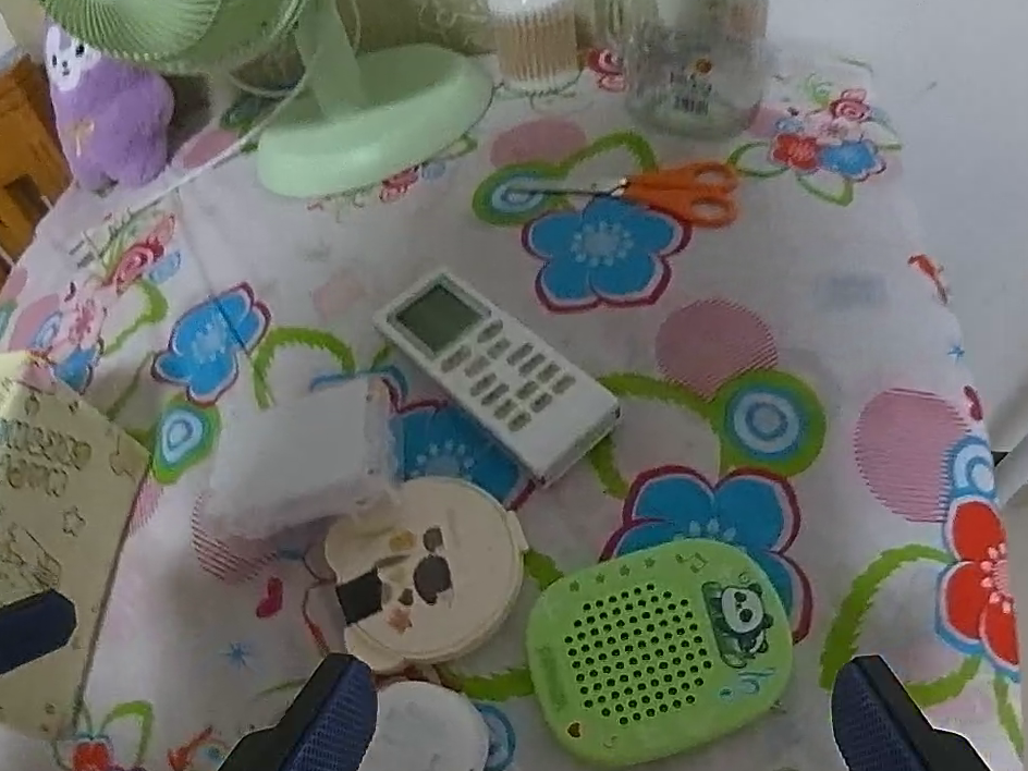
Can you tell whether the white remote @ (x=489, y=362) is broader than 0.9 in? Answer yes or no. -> Yes
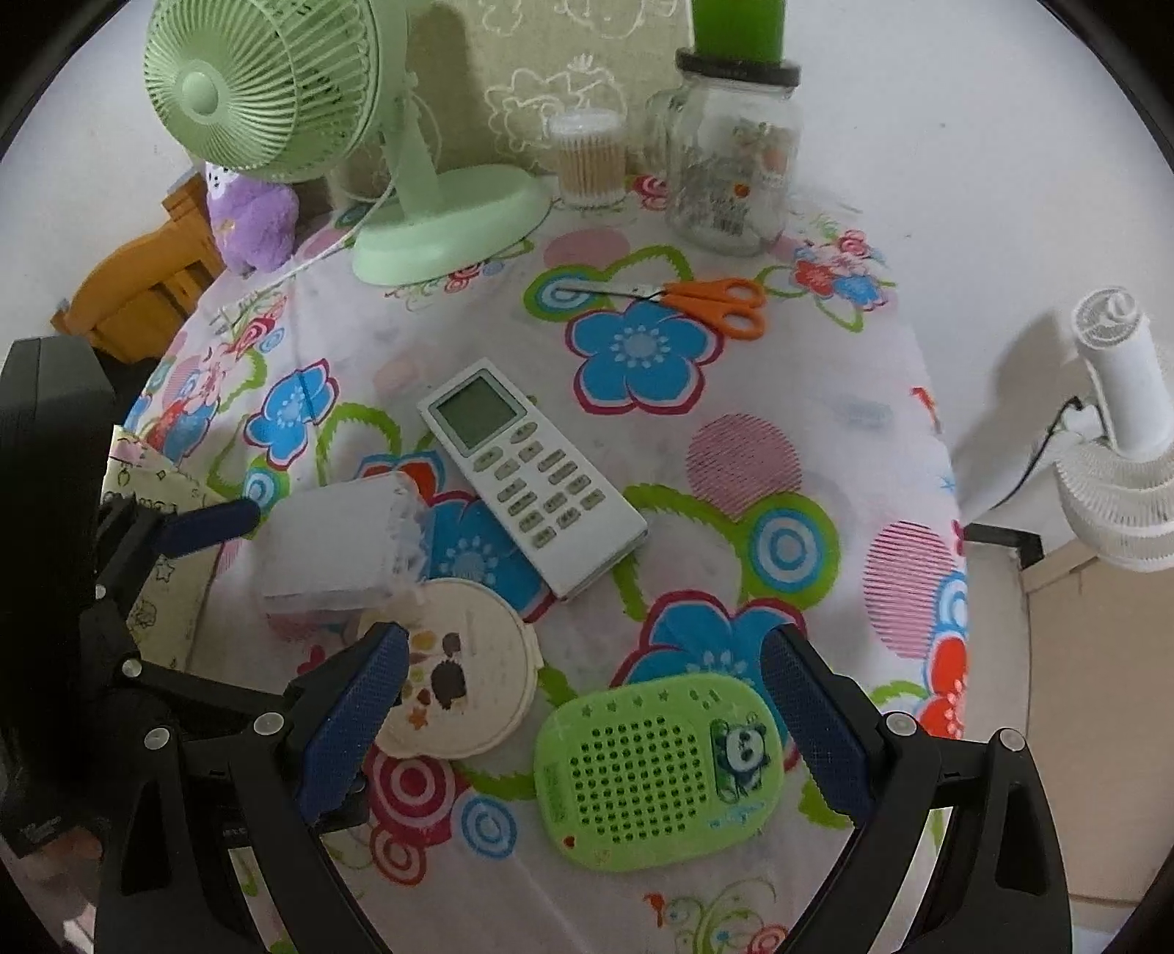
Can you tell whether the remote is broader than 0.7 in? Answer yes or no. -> Yes
